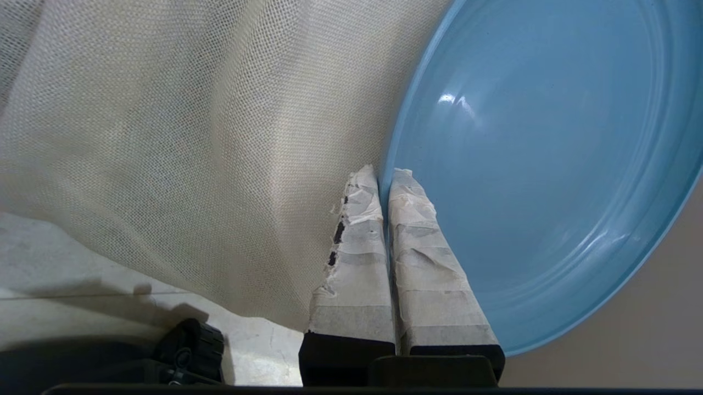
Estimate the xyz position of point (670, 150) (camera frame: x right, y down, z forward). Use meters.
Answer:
(0.182, -0.029, 0.201)

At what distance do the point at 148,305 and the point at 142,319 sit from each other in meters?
0.03

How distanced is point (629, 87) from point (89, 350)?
0.72 m

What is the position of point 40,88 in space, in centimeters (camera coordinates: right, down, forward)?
(-8.2, -3.0, 9.2)

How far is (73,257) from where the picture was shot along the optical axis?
52.5 cm

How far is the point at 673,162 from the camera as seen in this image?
202mm

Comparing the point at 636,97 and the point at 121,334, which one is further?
the point at 121,334

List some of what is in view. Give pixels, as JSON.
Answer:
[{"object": "plate", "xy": [550, 154]}]

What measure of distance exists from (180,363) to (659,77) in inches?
23.27

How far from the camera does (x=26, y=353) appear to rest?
50.0cm

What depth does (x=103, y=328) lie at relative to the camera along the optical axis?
581 mm

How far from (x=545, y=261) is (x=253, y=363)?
2.302 ft

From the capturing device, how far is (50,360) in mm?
494

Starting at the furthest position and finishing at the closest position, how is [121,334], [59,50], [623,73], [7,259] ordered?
[121,334] → [7,259] → [623,73] → [59,50]

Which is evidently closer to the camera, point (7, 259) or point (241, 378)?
point (7, 259)

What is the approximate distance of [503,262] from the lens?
0.20 metres

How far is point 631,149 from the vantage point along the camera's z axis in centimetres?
20.5

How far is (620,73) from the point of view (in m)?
0.18
